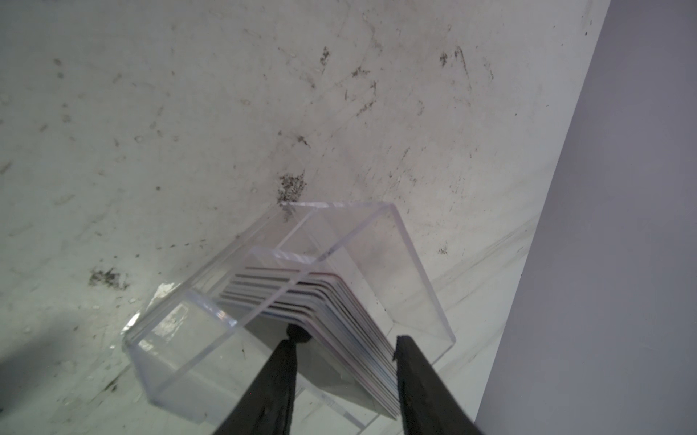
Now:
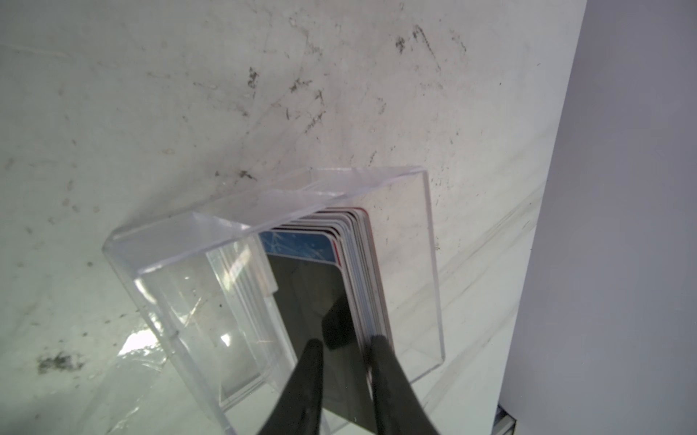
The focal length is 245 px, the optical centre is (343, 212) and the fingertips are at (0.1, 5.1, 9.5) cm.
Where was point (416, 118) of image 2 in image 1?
[446, 126]
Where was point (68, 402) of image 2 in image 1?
[107, 320]
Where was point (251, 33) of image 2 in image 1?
[331, 17]
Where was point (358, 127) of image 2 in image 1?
[399, 122]
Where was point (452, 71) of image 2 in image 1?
[479, 93]
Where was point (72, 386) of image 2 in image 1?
[113, 305]
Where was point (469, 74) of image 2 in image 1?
[493, 99]
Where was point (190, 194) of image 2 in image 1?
[255, 146]
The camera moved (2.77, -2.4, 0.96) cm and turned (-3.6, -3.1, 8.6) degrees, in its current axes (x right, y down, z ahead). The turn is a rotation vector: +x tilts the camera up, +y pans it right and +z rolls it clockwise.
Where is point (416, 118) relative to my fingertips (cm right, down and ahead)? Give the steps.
Same point in image 1: (446, 126)
Lens distortion: small
Without the rotation = (446, 126) rotated by (3.6, 3.1, -8.6) degrees = (449, 90)
Parallax in x = 449 - 416 = 33 px
Pixels from centre = 449 - 343 = 106 px
Depth = (focal length × move right - pixels from centre × move ahead) / parallax = (245 × 2.77 - 106 × 0.96) / 33 = (678.65 - 101.76) / 33 = 576.89 / 33 = 17.5 cm
Right of the camera ≈ 5.2 cm
Down from the camera ≈ -6.3 cm
From the fingertips = (right, down, depth) - fingertips = (5.2, -6.3, 17.5) - (0.1, 5.1, 9.5) = (5.1, -11.4, 8.0) cm
If I closed now, would that point be between the fingertips? no
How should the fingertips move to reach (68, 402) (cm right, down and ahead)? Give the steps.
Same point in image 1: (107, 320)
Lens distortion: small
Without the rotation = (107, 320) rotated by (3.6, 3.1, -8.6) degrees = (153, 328)
Parallax in x = 153 - 68 = 85 px
Pixels from centre = 153 - 343 = -190 px
Depth = (focal length × move right - pixels from centre × move ahead) / parallax = (245 × 2.77 - (-190) × 0.96) / 85 = (678.65 - (-182.4)) / 85 = 861.05 / 85 = 10.1 cm
Right of the camera ≈ -11.4 cm
Down from the camera ≈ 7.3 cm
From the fingertips = (right, down, depth) - fingertips = (-11.4, 7.3, 10.1) - (0.1, 5.1, 9.5) = (-11.5, 2.2, 0.6) cm
If I closed now, would that point be between the fingertips? no
